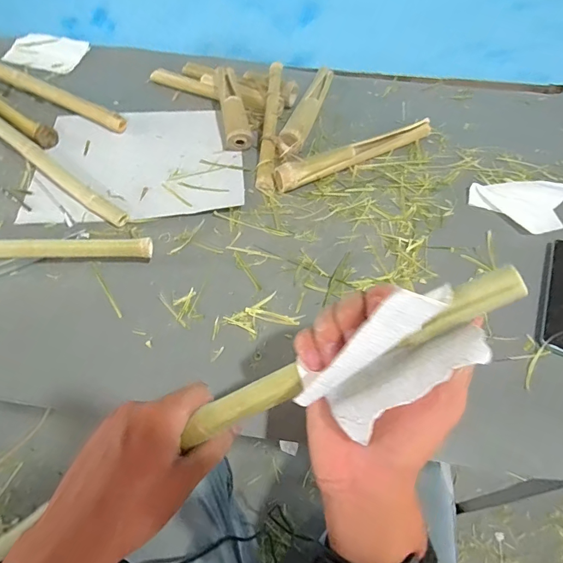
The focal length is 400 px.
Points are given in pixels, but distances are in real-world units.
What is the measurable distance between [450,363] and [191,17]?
1270 mm

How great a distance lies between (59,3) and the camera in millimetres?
1259

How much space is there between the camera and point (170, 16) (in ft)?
3.788

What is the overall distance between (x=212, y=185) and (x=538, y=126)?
517 millimetres

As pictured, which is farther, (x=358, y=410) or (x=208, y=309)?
(x=208, y=309)

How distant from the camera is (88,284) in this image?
432 millimetres

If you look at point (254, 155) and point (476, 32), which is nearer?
point (254, 155)

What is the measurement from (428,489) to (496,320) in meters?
0.269

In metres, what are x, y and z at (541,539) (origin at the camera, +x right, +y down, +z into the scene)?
(0.682, 0.675, 1.045)

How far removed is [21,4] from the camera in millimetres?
1227

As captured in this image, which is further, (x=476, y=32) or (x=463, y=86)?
(x=476, y=32)

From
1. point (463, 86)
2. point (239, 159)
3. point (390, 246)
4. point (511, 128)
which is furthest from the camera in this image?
point (463, 86)

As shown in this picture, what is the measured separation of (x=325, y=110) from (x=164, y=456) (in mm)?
562

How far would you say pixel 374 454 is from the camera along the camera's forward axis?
227mm

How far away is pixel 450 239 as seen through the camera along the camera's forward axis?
1.606ft

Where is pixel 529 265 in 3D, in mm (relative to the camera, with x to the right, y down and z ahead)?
(292, -19, 469)

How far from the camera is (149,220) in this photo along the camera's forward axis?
0.494 meters

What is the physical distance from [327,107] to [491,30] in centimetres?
81.2

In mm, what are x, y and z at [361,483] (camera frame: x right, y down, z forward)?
(46, 115, 229)

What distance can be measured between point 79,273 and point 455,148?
54.2cm

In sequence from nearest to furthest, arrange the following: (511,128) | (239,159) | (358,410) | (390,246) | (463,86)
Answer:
(358,410), (390,246), (239,159), (511,128), (463,86)

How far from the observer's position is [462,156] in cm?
58.8

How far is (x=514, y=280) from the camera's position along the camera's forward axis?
0.227 m
